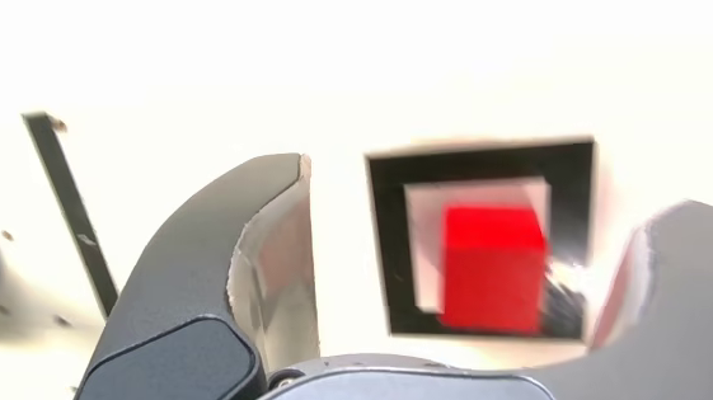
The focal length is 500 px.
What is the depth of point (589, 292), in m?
0.233
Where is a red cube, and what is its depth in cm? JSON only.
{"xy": [493, 245], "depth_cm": 19.8}
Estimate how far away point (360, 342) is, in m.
0.282
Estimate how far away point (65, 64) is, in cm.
25.7
